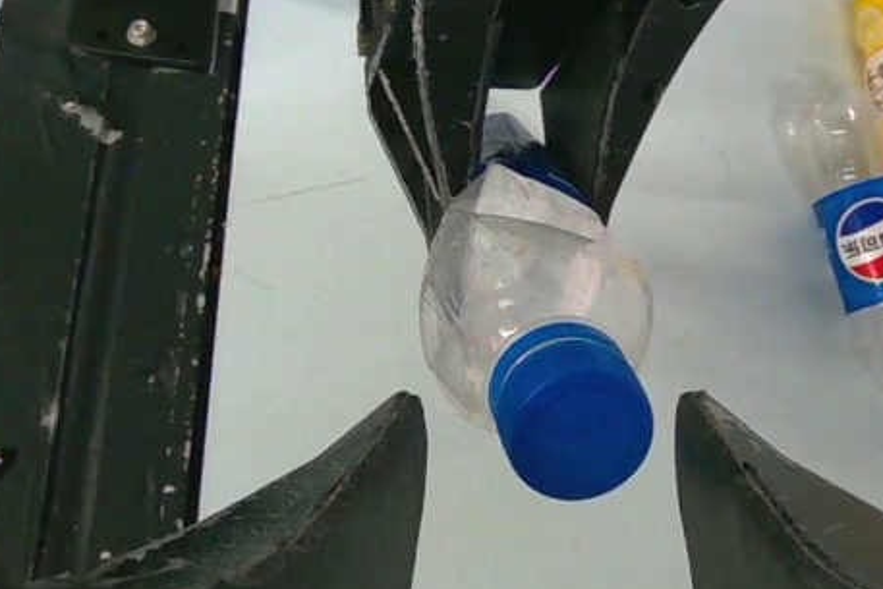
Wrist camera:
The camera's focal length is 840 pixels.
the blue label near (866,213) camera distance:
51.6 centimeters
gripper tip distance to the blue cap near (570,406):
0.6 centimeters
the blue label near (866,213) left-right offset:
Right 19.7 centimeters
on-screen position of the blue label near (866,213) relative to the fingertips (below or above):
Above
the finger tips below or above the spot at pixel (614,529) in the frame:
Above
